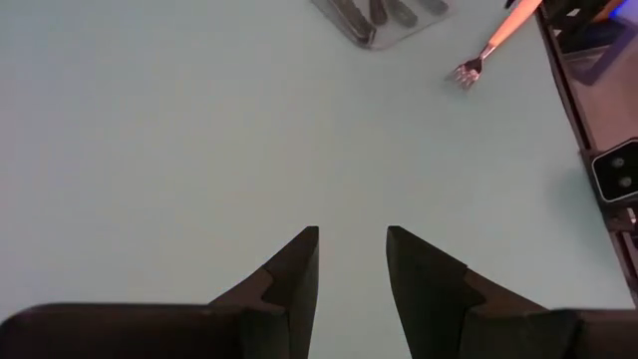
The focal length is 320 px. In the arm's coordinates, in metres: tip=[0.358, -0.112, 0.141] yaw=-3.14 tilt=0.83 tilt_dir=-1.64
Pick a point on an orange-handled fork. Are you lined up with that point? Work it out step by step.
Orange-handled fork: pixel (466, 74)
Going straight down, the gripper lands at: (321, 301)
Error right in the image ≈ 0.157 m
Error up in the image ≈ 0.233 m
Image right, in the arm's axes = (cos(yaw), sin(yaw)) = (cos(-3.14), sin(-3.14)) = (-1.000, -0.002)
Image up, in the arm's axes = (-sin(yaw), cos(yaw)) = (0.002, -1.000)
Move = error right * image right + error up * image up = 0.157 * (-1.000, -0.002) + 0.233 * (0.002, -1.000) = (-0.157, -0.233) m
New position = tip + move = (0.358, -0.112) + (-0.157, -0.233) = (0.201, -0.345) m
Length of the move = sqrt((-0.157)^2 + (-0.233)^2) = 0.281 m
Lined up (within 0.02 m)? 0.281 >= 0.02, so no
